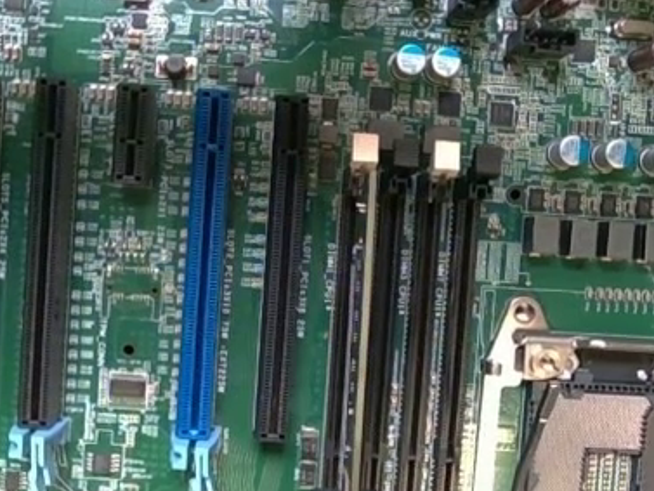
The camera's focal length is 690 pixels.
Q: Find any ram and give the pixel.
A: column 359, row 330
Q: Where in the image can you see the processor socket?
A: column 604, row 467
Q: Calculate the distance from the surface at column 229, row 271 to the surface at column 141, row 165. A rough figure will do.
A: Roughly 4 cm in a straight line.
